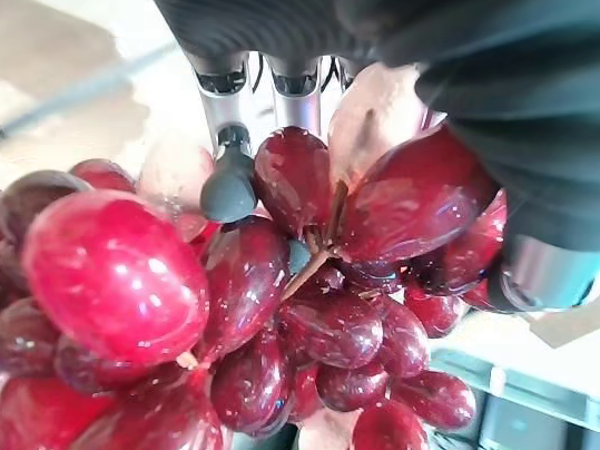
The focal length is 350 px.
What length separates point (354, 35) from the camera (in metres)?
0.069

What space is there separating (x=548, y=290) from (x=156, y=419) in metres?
0.085

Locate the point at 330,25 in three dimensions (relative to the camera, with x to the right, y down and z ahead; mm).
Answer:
(6, -41, 73)

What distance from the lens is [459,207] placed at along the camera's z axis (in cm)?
6.8

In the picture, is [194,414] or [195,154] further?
[195,154]

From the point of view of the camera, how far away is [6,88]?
201mm

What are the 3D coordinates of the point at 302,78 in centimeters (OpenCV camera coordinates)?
(0.1, -5.3, 13.0)

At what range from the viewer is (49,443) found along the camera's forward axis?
7.7cm

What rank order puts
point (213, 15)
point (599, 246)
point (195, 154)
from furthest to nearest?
point (195, 154)
point (213, 15)
point (599, 246)

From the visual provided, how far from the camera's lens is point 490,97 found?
51 mm

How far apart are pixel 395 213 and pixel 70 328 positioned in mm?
64

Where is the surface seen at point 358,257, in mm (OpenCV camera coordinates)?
(13, 7, 78)

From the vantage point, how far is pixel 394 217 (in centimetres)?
7.2

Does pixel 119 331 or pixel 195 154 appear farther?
pixel 195 154

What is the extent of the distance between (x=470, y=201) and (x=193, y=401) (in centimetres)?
7.0

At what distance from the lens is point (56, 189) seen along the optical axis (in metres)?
0.083

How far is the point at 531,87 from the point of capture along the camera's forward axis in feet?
0.151

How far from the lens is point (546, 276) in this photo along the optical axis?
69 millimetres

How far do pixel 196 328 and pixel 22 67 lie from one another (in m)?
0.202

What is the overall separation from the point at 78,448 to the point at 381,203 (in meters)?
0.078

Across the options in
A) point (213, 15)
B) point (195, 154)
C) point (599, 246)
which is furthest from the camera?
point (195, 154)

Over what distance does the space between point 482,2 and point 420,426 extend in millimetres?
97

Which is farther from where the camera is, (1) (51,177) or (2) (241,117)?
(2) (241,117)
